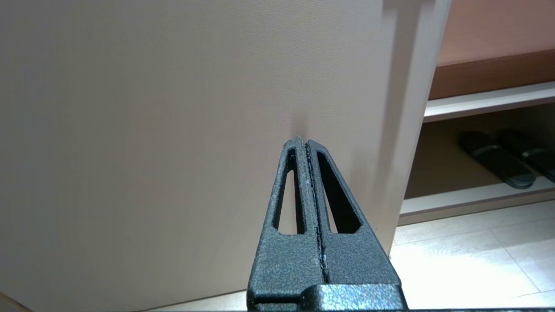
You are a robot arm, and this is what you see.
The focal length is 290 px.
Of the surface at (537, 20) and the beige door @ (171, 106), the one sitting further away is the surface at (537, 20).
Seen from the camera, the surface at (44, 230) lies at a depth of 56.3 centimeters.
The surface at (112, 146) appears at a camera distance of 46.5 centimeters.
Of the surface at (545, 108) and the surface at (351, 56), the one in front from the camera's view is the surface at (351, 56).
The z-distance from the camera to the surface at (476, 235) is 87.1 centimeters.
